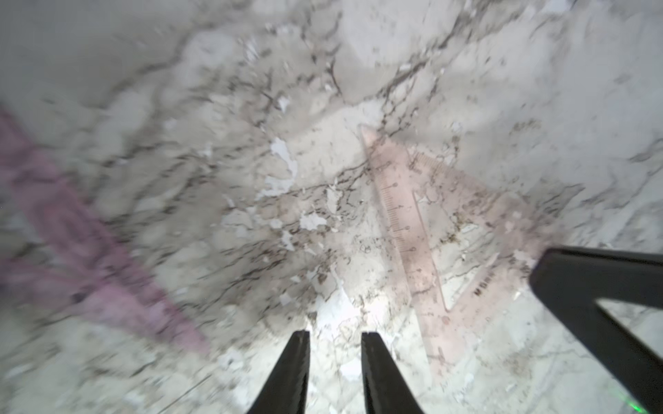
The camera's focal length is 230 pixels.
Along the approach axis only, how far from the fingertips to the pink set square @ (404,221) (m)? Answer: 0.051 m.
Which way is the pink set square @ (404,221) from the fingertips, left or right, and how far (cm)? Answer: Close to 4.0 cm to the right.
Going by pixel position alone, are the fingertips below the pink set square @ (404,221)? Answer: Yes.
